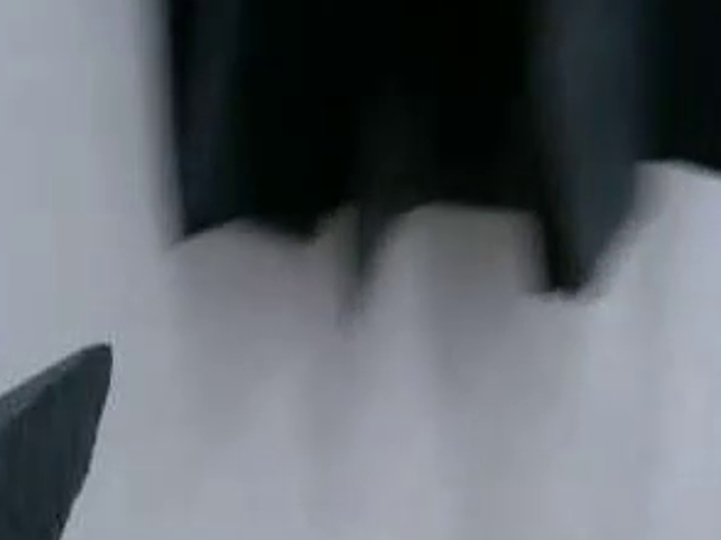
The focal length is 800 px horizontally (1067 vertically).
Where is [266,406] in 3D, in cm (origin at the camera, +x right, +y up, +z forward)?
(-5.0, -5.5, 42.5)

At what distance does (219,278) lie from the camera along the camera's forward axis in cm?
39.2

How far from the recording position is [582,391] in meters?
0.489

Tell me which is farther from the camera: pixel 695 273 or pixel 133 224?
pixel 695 273

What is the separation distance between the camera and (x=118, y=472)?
0.410 m

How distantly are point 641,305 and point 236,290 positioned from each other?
247 millimetres

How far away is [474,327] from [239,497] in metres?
0.150

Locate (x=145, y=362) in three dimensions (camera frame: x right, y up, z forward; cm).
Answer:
(-10.8, -3.5, 39.9)

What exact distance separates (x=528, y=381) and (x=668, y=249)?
0.100 meters

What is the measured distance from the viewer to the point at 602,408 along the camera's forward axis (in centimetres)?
49.8

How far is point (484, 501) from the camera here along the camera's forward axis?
19.40 inches

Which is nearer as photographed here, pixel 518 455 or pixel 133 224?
pixel 133 224

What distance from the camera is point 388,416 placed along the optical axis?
0.450m

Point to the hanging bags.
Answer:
(459,1)

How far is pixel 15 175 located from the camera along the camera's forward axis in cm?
35.5

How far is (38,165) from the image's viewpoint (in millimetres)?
355

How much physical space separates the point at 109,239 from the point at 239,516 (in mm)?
141
